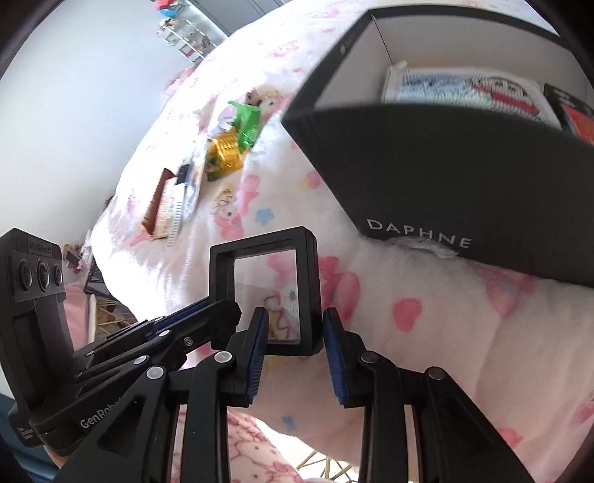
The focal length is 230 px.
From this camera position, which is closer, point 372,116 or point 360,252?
point 372,116

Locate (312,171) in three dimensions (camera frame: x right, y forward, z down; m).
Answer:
(0.017, 0.205, -0.078)

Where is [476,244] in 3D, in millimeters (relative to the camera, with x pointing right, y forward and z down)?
(107, 103, -6)

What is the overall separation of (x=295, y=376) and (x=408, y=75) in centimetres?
27.6

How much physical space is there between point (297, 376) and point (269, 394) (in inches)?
1.37

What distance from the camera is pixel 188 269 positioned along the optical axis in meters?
0.213

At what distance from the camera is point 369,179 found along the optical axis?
0.335ft

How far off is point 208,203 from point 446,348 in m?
0.280

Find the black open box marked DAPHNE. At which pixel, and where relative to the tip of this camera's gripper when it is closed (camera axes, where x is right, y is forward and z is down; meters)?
(445, 178), offset (0.061, -0.054, -0.068)

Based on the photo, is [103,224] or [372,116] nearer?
[372,116]

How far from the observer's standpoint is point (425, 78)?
0.137 m

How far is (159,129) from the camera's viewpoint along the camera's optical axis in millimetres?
530

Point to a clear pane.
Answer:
(266, 290)

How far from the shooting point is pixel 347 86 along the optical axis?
0.389ft

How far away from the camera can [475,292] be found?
0.098m

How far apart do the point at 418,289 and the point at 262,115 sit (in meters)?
0.300

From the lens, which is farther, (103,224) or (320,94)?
(103,224)

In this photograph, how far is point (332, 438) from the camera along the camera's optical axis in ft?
0.423

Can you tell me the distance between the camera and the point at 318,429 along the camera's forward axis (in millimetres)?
135
